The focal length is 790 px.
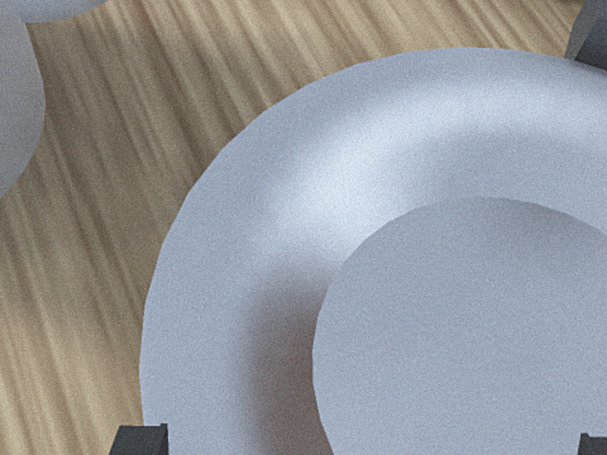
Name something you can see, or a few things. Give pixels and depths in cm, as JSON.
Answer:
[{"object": "plate", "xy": [440, 268], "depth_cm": 18.2}]

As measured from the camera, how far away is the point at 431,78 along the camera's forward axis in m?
0.19

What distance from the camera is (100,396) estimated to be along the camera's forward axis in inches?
6.49

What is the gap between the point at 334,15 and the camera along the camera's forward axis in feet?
0.74

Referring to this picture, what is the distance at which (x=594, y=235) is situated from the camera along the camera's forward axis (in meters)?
0.19

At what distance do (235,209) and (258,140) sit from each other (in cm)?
1.7

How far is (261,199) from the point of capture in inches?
6.89

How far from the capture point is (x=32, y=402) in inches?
6.42

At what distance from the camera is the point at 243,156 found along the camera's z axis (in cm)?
17.6

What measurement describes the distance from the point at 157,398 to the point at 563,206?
108 millimetres

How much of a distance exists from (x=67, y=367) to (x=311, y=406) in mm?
52

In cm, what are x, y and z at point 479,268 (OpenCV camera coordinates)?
(4.1, 1.0, 18.3)

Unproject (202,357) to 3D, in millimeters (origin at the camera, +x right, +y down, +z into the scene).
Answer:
(-20, 25, 155)

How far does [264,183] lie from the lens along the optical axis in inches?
6.95

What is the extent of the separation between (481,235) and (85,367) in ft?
0.31
